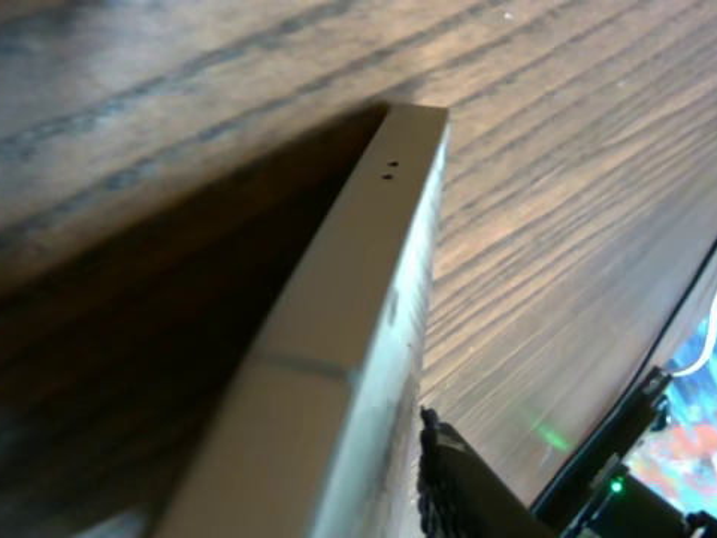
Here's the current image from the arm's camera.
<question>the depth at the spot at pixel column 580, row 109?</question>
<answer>Approx. 11.2 centimeters.</answer>
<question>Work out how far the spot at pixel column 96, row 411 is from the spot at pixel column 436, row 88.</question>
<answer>Approx. 6.9 centimeters.</answer>
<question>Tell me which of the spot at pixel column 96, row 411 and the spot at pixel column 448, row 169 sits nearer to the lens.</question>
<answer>The spot at pixel column 96, row 411.</answer>
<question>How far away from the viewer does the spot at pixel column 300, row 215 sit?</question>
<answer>Approx. 7.2 centimeters.</answer>
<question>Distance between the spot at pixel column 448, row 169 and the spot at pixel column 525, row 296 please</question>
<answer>Approx. 7.3 centimeters.</answer>
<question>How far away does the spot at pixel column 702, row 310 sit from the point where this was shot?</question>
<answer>Approx. 53.3 centimeters.</answer>
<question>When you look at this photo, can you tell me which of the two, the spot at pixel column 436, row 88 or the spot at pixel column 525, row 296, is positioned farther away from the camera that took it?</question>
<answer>The spot at pixel column 525, row 296.</answer>
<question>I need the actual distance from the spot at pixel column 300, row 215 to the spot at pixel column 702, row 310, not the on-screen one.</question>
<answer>Approx. 60.9 centimeters.</answer>
